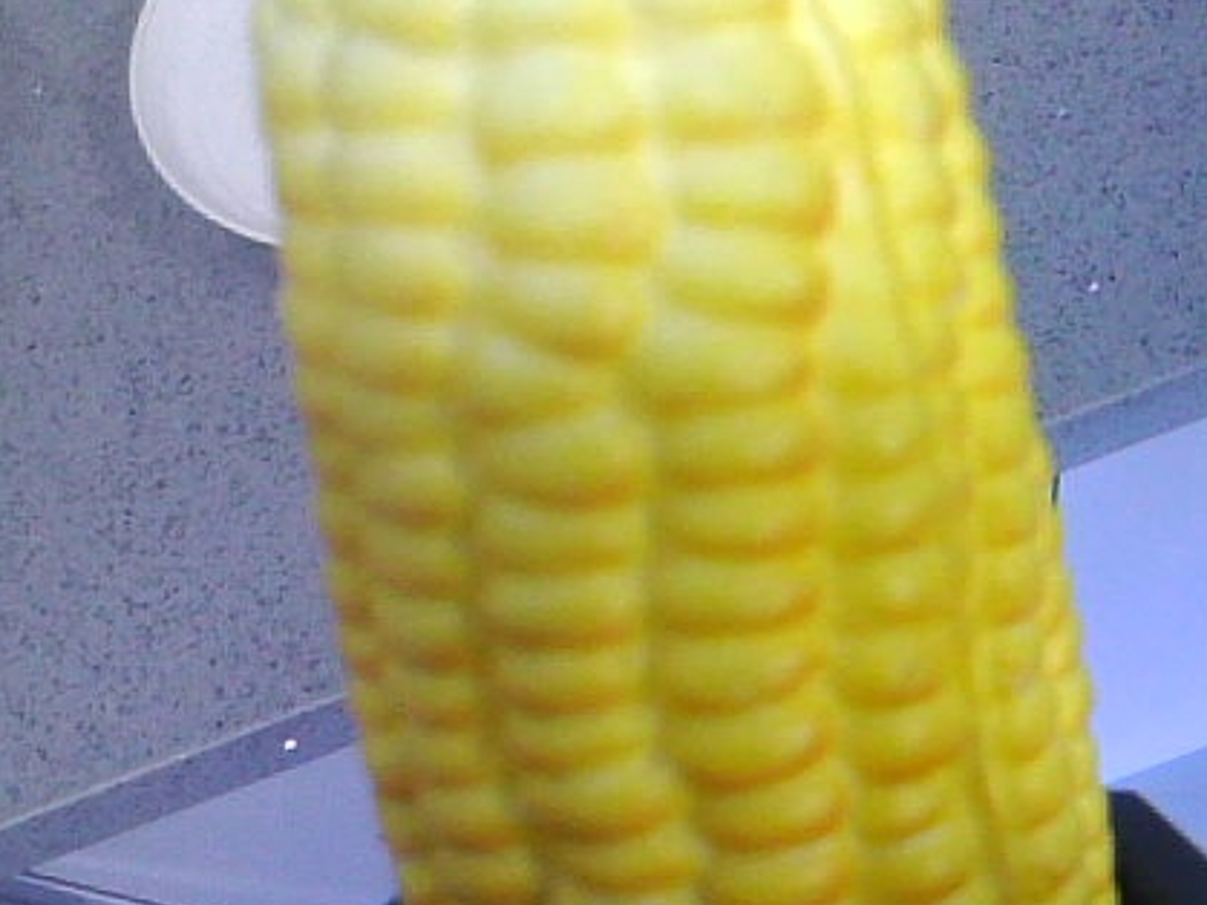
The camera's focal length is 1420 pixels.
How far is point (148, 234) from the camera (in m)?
0.52
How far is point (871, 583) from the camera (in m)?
0.08
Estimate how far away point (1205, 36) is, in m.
0.49
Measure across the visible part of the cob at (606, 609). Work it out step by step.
Physical size ≈ 4.4 cm
Edges: (344, 652), (1058, 537)
Size in the image = sqrt((1058 - 344)^2 + (652 - 537)^2) = 723 px
